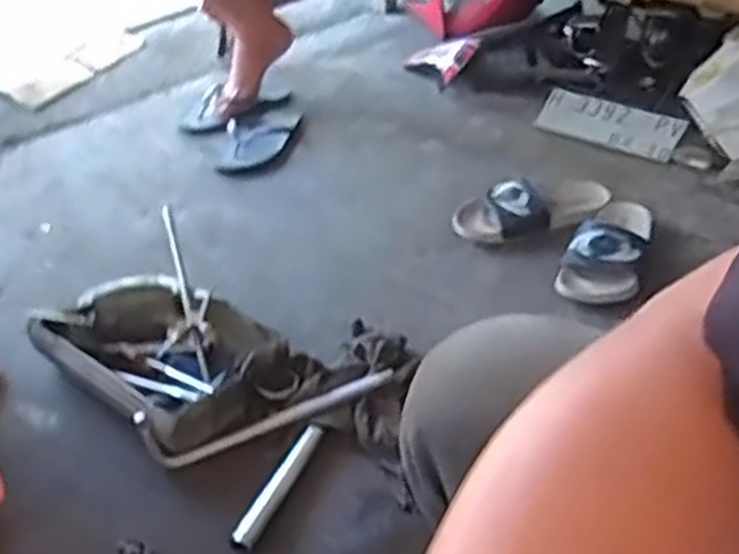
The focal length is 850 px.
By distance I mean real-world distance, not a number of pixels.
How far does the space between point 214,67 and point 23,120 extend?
46.7 cm

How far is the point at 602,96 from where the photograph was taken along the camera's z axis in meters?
1.726

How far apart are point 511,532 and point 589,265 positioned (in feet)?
3.591

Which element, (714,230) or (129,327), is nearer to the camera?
(129,327)

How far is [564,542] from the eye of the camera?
0.246 metres

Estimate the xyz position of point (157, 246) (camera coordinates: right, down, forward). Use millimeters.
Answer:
(-354, -51, 1382)

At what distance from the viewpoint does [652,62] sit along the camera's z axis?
1.828 meters

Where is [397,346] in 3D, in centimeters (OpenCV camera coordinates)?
(3.6, 9.3, 114.1)

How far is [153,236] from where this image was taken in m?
1.407

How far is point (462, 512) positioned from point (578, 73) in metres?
1.723

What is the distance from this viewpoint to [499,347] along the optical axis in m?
0.463

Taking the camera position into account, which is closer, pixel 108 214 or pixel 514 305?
pixel 514 305

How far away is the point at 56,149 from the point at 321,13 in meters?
0.916

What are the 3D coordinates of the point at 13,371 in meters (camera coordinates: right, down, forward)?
(-0.499, 0.132, 1.142)

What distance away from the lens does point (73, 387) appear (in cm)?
109.2

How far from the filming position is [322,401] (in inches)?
40.53

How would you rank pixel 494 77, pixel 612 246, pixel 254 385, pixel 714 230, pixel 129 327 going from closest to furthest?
pixel 254 385
pixel 129 327
pixel 612 246
pixel 714 230
pixel 494 77

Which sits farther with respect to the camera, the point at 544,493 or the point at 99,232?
the point at 99,232

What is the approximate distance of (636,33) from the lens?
6.236 feet

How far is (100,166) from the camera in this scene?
163.3cm

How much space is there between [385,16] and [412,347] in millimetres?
1494

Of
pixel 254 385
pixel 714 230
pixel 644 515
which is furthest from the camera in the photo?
pixel 714 230

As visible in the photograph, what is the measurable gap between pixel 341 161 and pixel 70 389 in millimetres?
785
